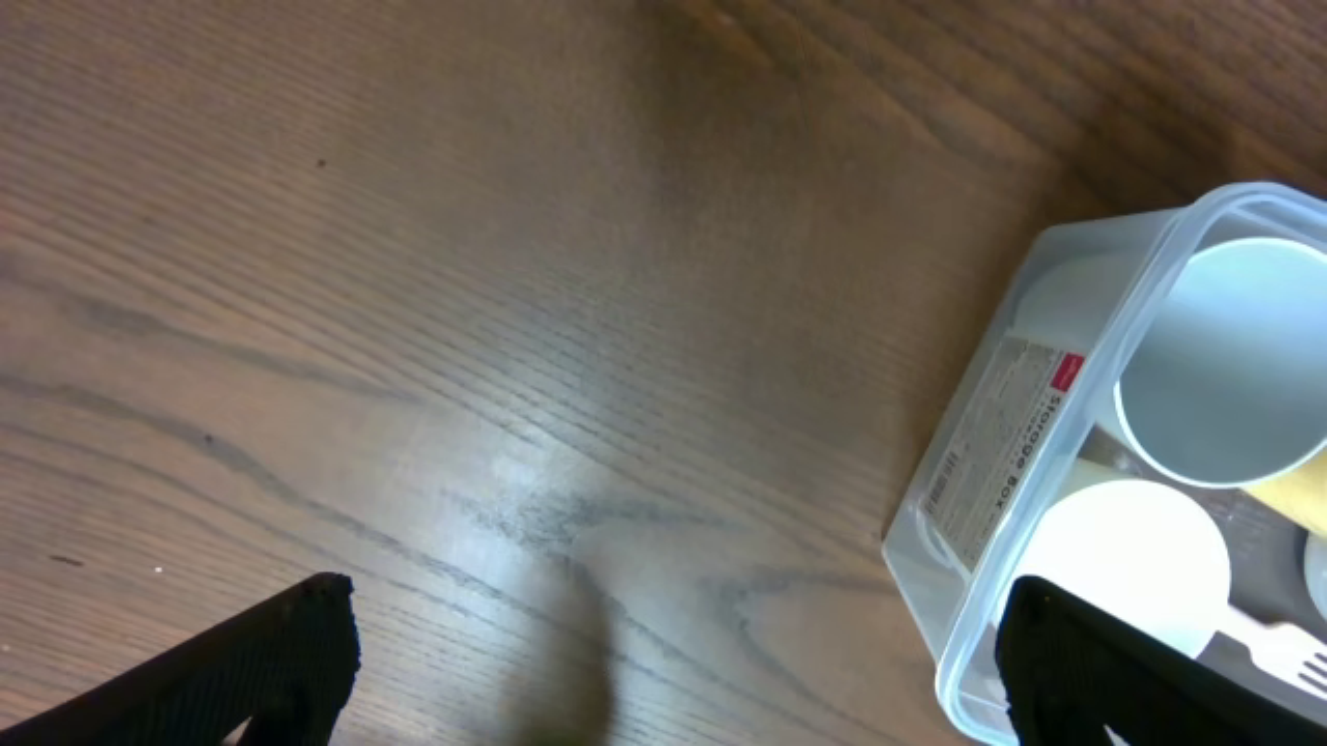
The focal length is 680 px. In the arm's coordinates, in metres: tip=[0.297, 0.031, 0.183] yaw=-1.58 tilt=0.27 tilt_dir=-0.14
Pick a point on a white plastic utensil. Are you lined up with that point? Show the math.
White plastic utensil: pixel (1288, 651)
Going straight down, the gripper lands at: (650, 367)
Offset right in the picture ≈ 0.295 m
Offset up in the picture ≈ -0.130 m
Picture right, in the arm's axes = (cos(yaw), sin(yaw)) = (cos(-1.58), sin(-1.58)) = (-0.009, -1.000)
Picture up, in the arm's axes = (-sin(yaw), cos(yaw)) = (1.000, -0.009)
Move = offset right × picture right + offset up × picture up = 0.295 × (-0.009, -1.000) + (-0.130) × (1.000, -0.009) = (-0.133, -0.294) m
Target = tip + move = (0.297, 0.031) + (-0.133, -0.294) = (0.164, -0.263) m
Distance to move = √((-0.133)² + (-0.294)²) = 0.323 m
Lined up (within 0.02 m)? 0.323 ≥ 0.02, so no
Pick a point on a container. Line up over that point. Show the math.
Container: pixel (1048, 363)
Going straight down, the gripper lands at: (650, 367)
Offset right in the picture ≈ 0.131 m
Offset up in the picture ≈ 0.014 m
Picture right, in the arm's axes = (cos(yaw), sin(yaw)) = (cos(-1.58), sin(-1.58)) = (-0.009, -1.000)
Picture up, in the arm's axes = (-sin(yaw), cos(yaw)) = (1.000, -0.009)
Move = offset right × picture right + offset up × picture up = 0.131 × (-0.009, -1.000) + 0.014 × (1.000, -0.009) = (0.013, -0.131) m
Target = tip + move = (0.297, 0.031) + (0.013, -0.131) = (0.310, -0.100) m
Distance to move = √(0.013² + (-0.131)²) = 0.132 m
Lined up before the move (within 0.02 m)? 0.132 ≥ 0.02, so no
